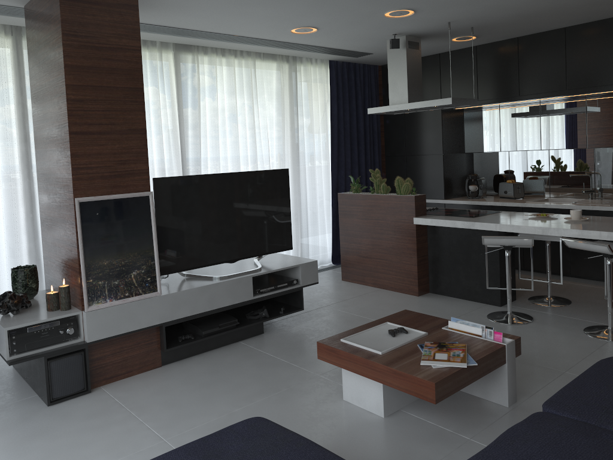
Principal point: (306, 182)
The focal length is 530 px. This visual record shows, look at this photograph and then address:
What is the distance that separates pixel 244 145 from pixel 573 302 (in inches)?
140

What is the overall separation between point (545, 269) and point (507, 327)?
1.87 m

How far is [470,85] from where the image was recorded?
6152 mm

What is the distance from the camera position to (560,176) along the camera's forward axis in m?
6.11

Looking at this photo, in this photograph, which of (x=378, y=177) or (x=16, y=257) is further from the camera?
(x=378, y=177)

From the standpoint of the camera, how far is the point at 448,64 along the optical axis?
6.35 meters

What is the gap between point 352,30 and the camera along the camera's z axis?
5024 millimetres

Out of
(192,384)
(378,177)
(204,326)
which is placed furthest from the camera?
(378,177)

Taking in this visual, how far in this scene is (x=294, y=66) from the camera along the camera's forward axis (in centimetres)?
625

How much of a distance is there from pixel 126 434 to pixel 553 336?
2934mm

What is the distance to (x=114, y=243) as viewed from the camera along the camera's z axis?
133 inches

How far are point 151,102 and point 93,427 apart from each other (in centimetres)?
317

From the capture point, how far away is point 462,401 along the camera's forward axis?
2.93 metres

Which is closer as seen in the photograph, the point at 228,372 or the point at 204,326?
the point at 228,372

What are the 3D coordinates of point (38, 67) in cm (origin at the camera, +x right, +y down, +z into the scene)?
(-182, -78, 359)

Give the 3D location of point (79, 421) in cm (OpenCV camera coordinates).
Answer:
(-125, 131, 291)

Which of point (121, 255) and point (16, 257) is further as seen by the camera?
point (16, 257)

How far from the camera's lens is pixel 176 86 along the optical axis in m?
5.35

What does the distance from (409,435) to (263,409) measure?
82cm

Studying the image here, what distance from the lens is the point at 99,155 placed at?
10.9 feet

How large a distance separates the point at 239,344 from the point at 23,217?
2.14 m

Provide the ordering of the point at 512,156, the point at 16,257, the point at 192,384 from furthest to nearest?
the point at 512,156, the point at 16,257, the point at 192,384

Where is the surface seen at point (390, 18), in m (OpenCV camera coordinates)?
(0.73, -1.44, 4.62)
